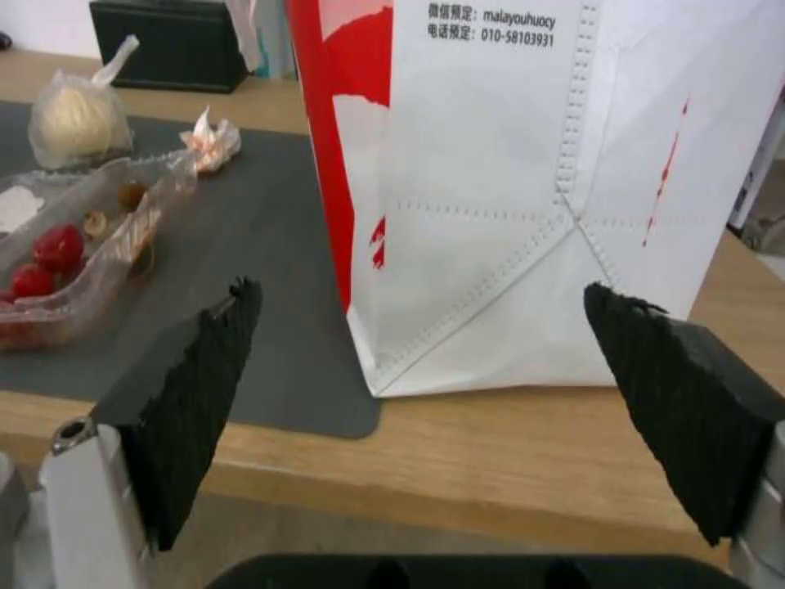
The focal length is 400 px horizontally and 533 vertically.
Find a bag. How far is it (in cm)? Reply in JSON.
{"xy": [523, 187], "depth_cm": 20.4}
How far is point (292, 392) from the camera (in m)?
0.261
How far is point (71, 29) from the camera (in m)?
0.779
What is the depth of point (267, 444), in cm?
23.4
